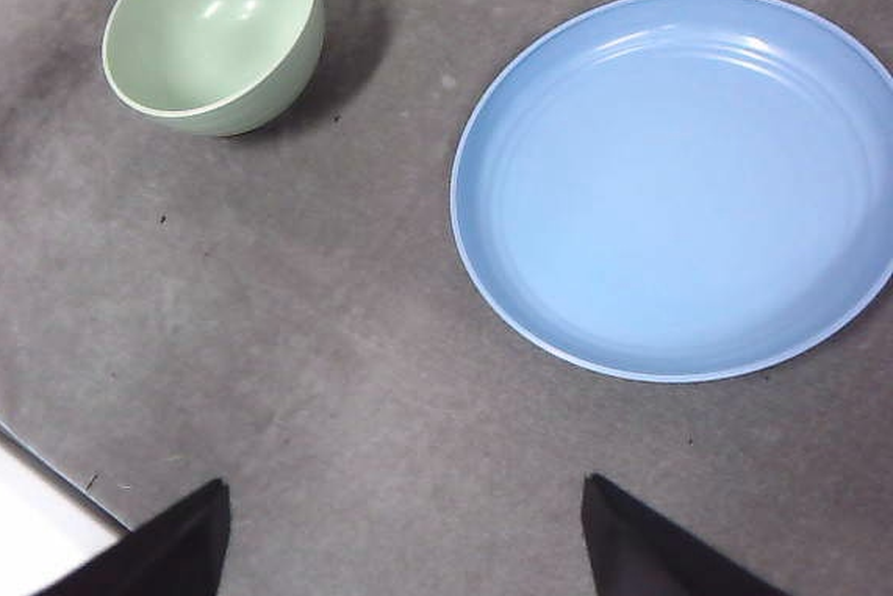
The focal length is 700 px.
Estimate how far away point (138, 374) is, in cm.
39.9
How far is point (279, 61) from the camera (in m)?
0.37
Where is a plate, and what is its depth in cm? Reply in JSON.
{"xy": [674, 183], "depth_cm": 34.4}
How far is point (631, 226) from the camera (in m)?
0.34
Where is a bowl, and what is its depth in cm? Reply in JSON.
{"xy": [215, 39], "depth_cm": 45.1}
